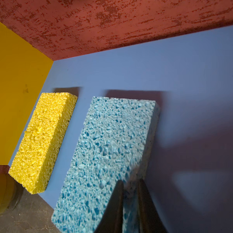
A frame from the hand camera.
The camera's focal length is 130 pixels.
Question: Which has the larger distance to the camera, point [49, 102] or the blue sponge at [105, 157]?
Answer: point [49, 102]

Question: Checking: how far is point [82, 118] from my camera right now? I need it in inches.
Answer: about 6.9 in

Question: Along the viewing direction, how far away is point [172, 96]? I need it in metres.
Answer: about 0.115 m

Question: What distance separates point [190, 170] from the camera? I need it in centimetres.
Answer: about 9.1 cm

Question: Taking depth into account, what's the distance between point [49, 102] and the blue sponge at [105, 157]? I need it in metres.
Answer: about 0.139 m

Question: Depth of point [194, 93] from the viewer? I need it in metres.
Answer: about 0.105 m

